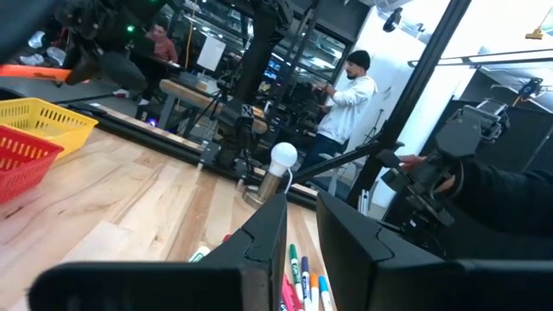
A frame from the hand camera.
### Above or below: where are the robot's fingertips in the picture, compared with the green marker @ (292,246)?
above

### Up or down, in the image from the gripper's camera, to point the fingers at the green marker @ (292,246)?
down

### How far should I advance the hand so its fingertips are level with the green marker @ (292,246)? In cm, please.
32

